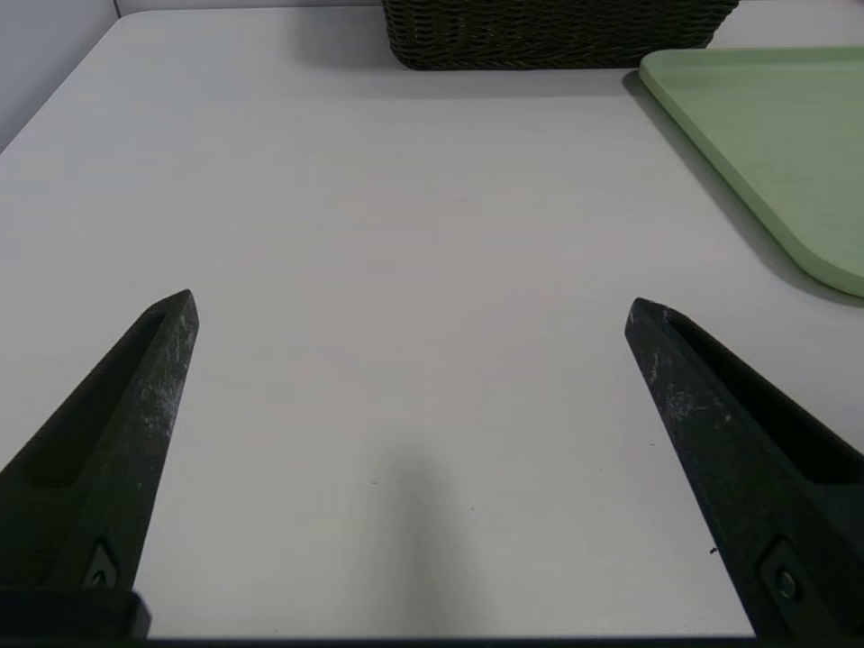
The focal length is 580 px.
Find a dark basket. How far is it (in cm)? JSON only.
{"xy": [452, 34], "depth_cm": 41.0}
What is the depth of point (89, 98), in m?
0.412
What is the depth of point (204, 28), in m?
0.513
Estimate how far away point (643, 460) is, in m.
0.196
